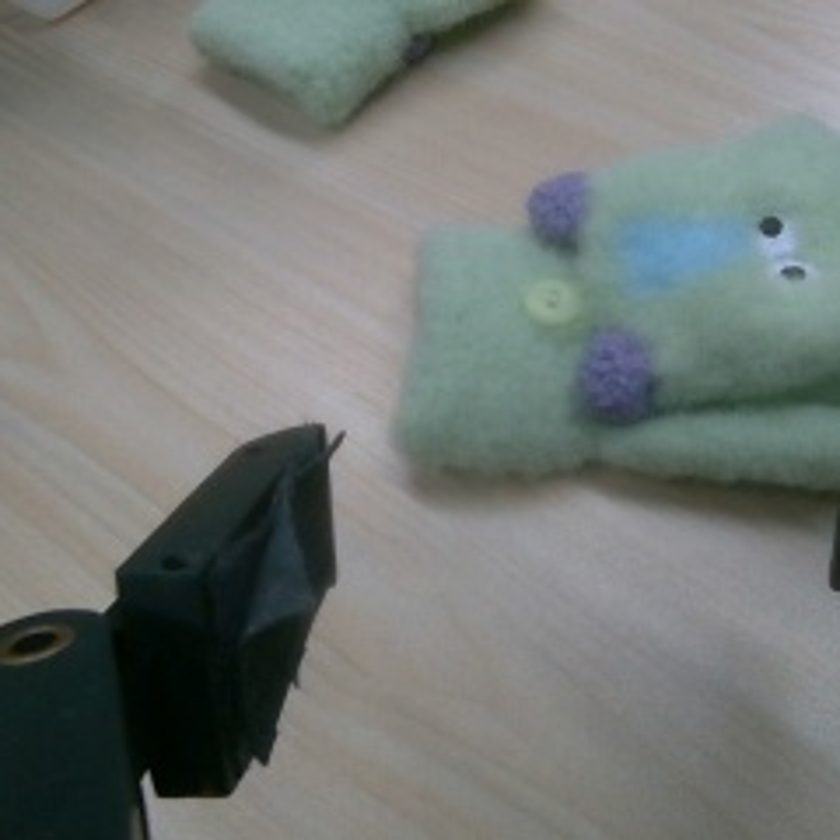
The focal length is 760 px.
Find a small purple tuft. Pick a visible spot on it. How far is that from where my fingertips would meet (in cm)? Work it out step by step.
Where the fingertips would meet: pixel (573, 464), depth ≈ 11.2 cm
Small purple tuft: pixel (614, 376), depth ≈ 13.6 cm
Ahead = object depth - fingertip depth = 13.6 - 11.2 = 2.4 cm
Right of the fingertips ≈ 0.9 cm
Down from the fingertips ≈ -1.4 cm
Distance = √(ahead² + right² + down²) = √(2.4² + 0.9² + (-1.4)²) = 2.9 cm
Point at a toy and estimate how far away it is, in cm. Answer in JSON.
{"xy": [733, 302], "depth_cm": 13.5}
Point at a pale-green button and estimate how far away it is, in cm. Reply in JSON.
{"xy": [554, 299], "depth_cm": 15.0}
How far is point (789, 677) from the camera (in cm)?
12.7
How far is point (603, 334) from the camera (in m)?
0.142
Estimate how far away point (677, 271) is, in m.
0.141
